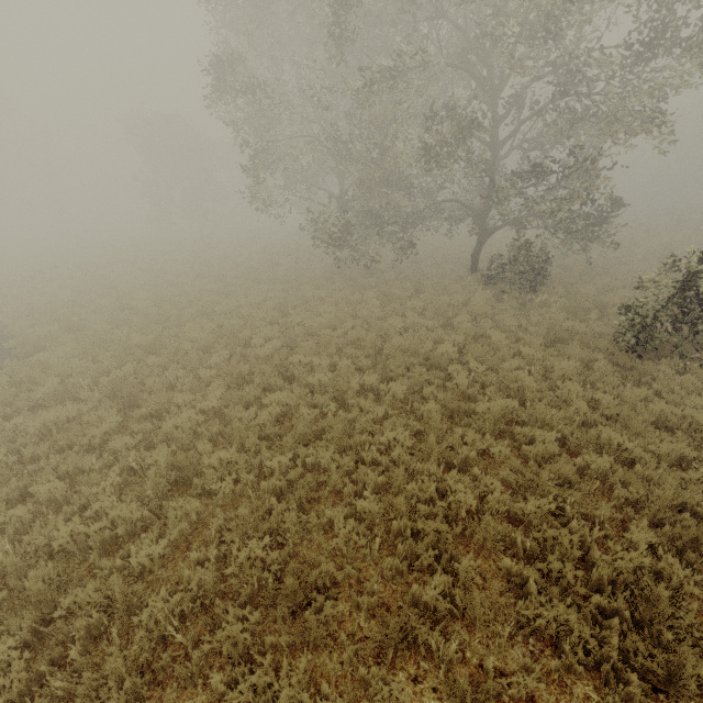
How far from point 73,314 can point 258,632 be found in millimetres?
16315

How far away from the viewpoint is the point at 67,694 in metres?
3.79

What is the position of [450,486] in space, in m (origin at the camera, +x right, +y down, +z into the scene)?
(1.59, 2.15, 5.63)

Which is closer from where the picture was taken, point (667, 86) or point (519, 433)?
point (519, 433)

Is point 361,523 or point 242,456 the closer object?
point 361,523

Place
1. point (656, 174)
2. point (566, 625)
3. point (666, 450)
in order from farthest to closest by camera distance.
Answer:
point (656, 174) → point (666, 450) → point (566, 625)

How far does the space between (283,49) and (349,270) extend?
1088 centimetres

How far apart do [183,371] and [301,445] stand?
499cm

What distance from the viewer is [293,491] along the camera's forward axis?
604cm

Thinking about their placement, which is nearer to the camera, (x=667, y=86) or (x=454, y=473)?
(x=454, y=473)

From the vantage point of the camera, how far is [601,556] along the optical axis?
500cm

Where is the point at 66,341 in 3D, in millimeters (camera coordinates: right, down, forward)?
(-10004, -366, 12336)

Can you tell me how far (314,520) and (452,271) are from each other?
17040 mm

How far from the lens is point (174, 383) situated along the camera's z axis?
31.8 ft

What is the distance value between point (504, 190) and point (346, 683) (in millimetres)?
13935

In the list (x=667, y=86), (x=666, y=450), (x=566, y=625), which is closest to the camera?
(x=566, y=625)

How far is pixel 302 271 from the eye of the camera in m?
20.1

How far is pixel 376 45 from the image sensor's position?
14.6 meters

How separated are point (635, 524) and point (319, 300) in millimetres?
13101

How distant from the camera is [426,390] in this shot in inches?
324
